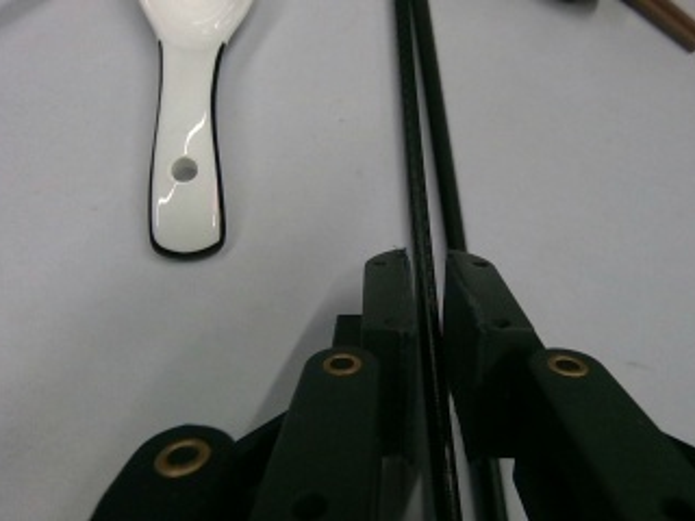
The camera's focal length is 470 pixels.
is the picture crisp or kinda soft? a bit soft and grainy
Estimate how far from the lens the point at [42, 322] is. Report lengths in meters. Around 0.109 m.
Could you estimate how far the glossy white ceramic soup spoon located at [187, 131] is from the camera? Report lengths in meters. Around 0.124 m.
Are the camera and the point at [203, 357] separated by more than 0.3 m? Write 1 for yes and 0 for no. 0
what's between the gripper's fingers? a long thin black rod or cord
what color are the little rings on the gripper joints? brassy gold
Measure how far the point at [274, 409] and the point at [24, 103] are from each other. Report lengths in meters. Around 0.116 m.
